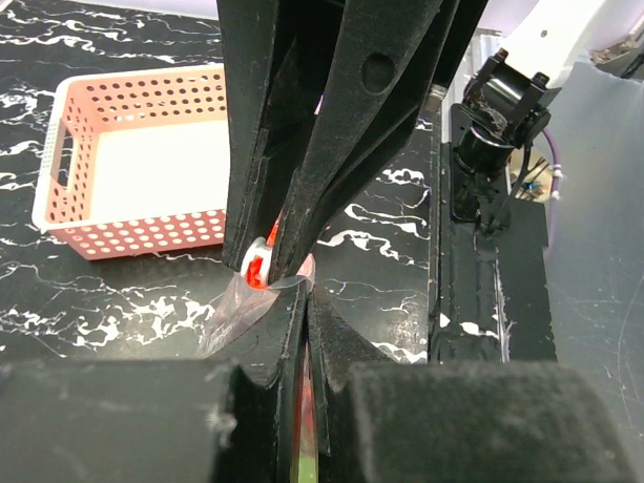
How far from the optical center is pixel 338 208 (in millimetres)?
151

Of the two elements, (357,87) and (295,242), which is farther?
(295,242)

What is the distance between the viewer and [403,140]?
15.6 cm

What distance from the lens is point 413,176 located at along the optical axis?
52.4 centimetres

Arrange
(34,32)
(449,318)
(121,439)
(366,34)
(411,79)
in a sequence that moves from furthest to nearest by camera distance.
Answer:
(34,32), (449,318), (411,79), (366,34), (121,439)

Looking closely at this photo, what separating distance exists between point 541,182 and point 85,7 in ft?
2.473

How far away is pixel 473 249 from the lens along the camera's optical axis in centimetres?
47.6

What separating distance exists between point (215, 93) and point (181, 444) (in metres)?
0.537

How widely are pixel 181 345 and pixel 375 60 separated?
367mm

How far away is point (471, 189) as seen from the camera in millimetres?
507

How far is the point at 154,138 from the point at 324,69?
45.2 centimetres

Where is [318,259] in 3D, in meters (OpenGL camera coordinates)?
(-0.004, -0.020, -0.458)

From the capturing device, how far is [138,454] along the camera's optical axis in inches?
1.14

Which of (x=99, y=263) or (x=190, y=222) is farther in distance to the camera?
(x=99, y=263)

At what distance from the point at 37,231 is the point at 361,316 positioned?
374 millimetres

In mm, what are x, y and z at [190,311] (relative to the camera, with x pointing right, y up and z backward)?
(-135, -72, -418)

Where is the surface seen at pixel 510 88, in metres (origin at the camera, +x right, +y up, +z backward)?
(0.188, 0.153, -0.414)

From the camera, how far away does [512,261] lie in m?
0.470

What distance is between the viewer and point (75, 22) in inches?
25.35

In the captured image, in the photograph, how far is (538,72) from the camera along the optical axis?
0.394 meters

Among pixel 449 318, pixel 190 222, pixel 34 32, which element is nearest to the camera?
pixel 190 222

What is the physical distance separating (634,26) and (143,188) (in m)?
0.757
